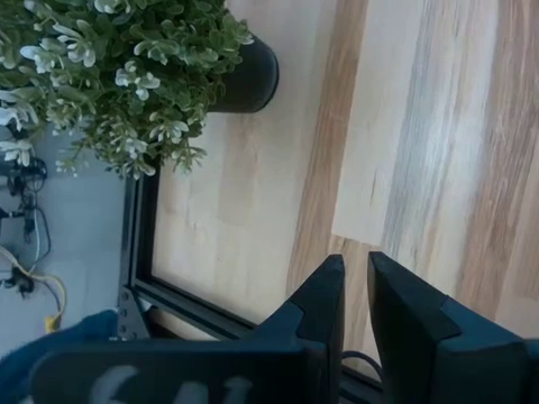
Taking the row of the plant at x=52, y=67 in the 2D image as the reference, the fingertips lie below it.
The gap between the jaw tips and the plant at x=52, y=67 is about 6.0 inches.
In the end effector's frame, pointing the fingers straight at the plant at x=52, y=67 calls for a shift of 4.9 inches left and 2.3 inches up.
